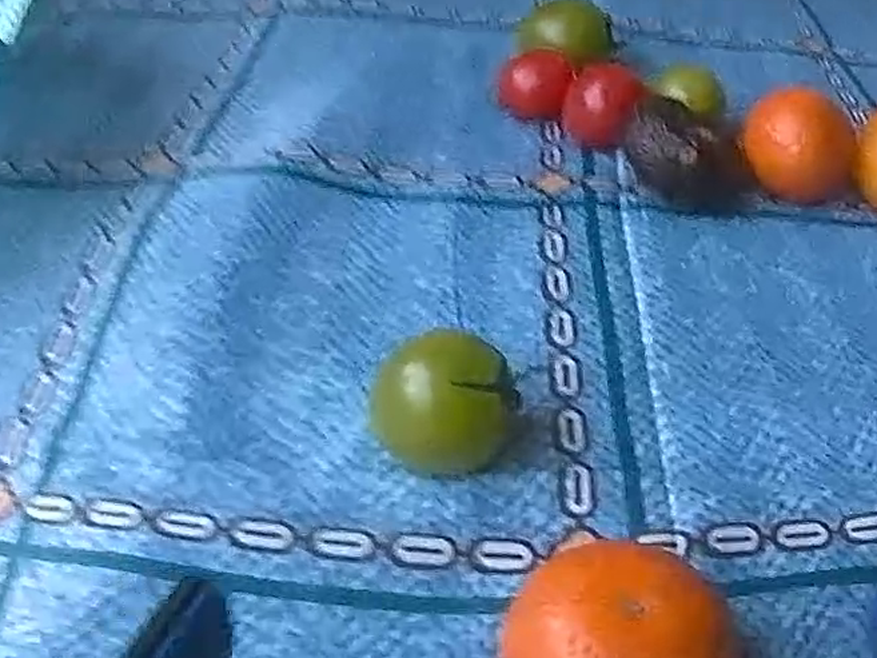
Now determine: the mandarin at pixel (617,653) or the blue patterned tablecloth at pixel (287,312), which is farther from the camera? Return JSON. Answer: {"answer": "blue patterned tablecloth"}
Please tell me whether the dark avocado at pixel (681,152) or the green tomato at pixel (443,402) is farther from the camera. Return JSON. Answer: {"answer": "dark avocado"}
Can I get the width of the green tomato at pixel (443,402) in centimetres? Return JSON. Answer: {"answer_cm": 3.0}
